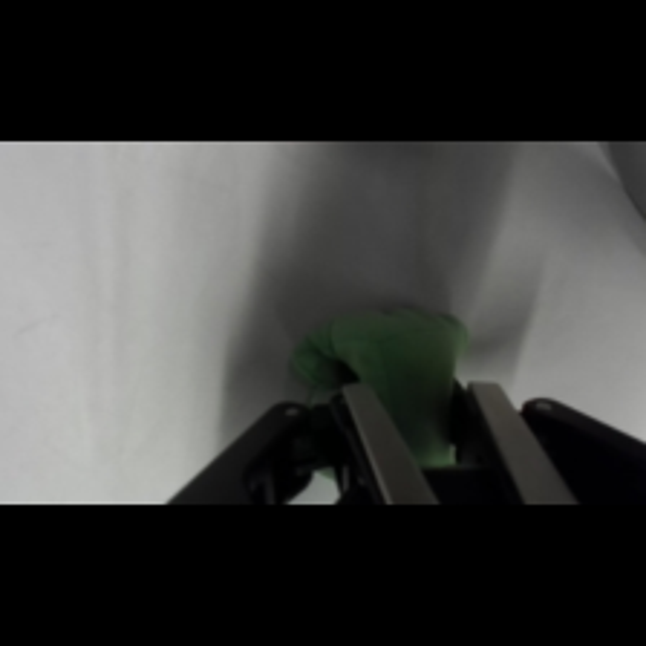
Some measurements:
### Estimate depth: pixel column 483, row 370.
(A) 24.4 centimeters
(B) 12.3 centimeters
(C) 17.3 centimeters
(C)

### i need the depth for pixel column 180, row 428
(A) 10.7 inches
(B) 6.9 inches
(B)

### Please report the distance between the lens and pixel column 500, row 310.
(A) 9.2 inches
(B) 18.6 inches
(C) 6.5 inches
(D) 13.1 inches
(C)

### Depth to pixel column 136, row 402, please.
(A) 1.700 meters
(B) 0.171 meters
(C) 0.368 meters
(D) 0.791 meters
(B)

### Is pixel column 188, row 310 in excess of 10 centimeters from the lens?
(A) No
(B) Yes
(B)

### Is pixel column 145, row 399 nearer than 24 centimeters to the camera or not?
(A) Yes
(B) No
(A)

